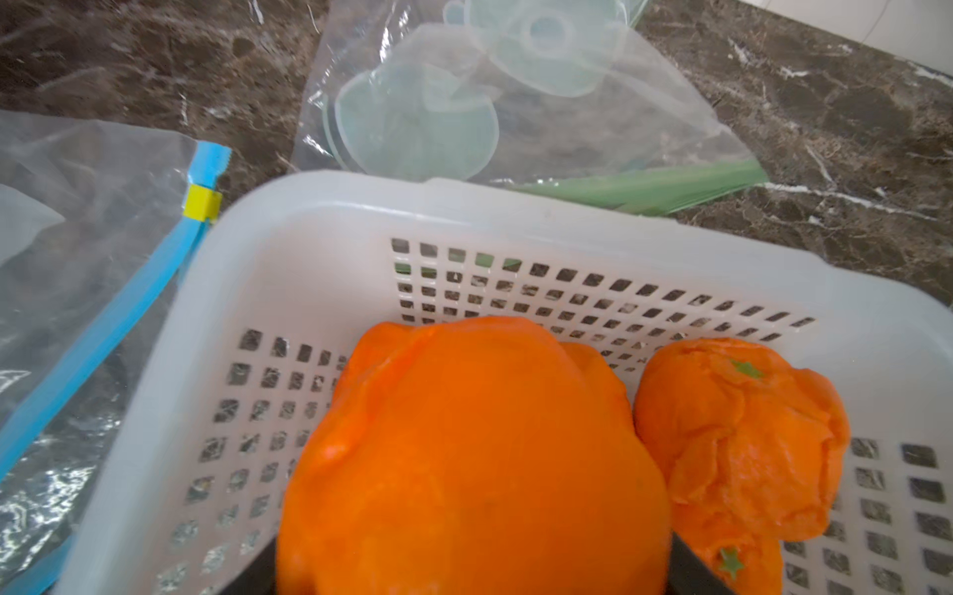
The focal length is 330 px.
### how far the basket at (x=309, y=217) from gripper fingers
Measured at the fingertips, my distance to the basket at (x=309, y=217) is 9.5 centimeters.

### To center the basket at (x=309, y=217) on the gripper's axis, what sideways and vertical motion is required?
To center the basket at (x=309, y=217) on the tool axis, the gripper moves 5.7 centimeters left and 6.0 centimeters up.

